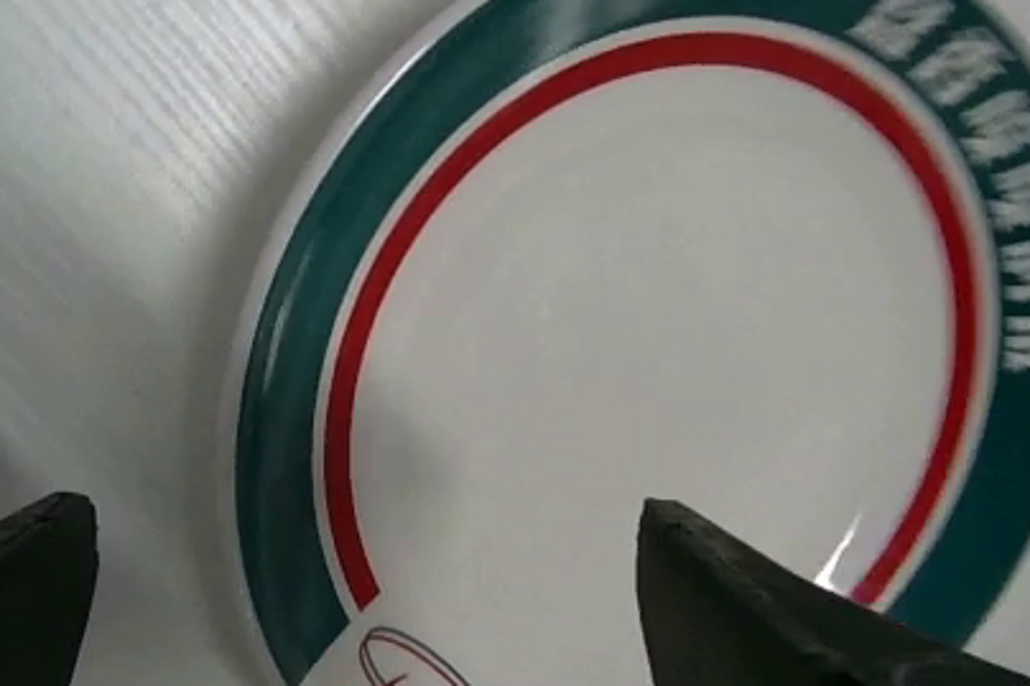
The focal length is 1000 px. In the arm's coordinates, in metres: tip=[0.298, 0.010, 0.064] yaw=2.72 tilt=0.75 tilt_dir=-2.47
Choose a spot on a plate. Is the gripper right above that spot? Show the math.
Plate: pixel (707, 220)
Spot straight below the gripper: (289, 456)
Gap right in the image ≈ 0.092 m
Gap up in the image ≈ 0.040 m
Image right, in the arm's axes = (cos(yaw), sin(yaw)) = (cos(2.72), sin(2.72)) = (-0.912, 0.409)
Image up, in the arm's axes = (-sin(yaw), cos(yaw)) = (-0.409, -0.912)
Move = gap right × image right + gap up × image up = 0.092 × (-0.912, 0.409) + 0.040 × (-0.409, -0.912) = (-0.100, 0.001) m
Goal = tip + move = (0.298, 0.010) + (-0.100, 0.001) = (0.198, 0.011) m
Length of the move = √((-0.100)² + 0.001²) = 0.100 m
Lined up (within 0.02 m)? 0.100 ≥ 0.02, so no
